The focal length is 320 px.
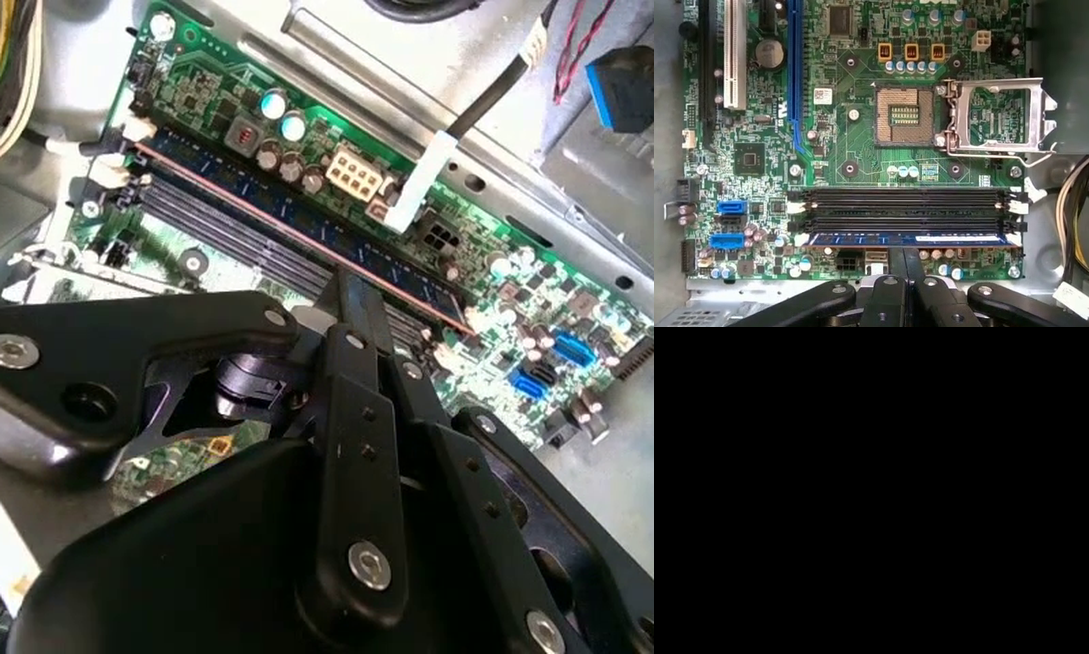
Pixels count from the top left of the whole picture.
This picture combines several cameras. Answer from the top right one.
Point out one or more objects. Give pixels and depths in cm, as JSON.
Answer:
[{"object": "white latches", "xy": [1018, 208], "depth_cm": 21.1}, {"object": "ram", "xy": [904, 239], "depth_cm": 21.2}, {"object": "motherboard", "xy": [848, 140], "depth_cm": 22.9}]

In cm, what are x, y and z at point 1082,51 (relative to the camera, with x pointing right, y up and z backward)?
(11.9, 6.3, -17.4)

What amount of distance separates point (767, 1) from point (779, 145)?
0.329 ft

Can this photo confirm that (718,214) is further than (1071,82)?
Yes

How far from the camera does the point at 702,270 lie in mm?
235

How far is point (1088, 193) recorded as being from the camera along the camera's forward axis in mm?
231

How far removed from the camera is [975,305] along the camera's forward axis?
0.105 meters

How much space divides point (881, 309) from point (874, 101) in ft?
0.521

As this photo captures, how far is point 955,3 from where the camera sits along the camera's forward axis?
8.80 inches

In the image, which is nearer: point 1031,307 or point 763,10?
point 1031,307

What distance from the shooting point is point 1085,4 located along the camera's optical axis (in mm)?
172

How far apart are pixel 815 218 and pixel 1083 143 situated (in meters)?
0.173

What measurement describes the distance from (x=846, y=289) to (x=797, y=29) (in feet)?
0.582

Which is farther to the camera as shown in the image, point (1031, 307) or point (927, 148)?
point (927, 148)

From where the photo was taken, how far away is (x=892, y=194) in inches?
8.84

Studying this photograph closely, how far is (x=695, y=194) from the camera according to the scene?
229mm

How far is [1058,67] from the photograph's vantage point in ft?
0.648

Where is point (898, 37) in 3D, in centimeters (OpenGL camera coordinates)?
(1.9, 9.0, -22.5)
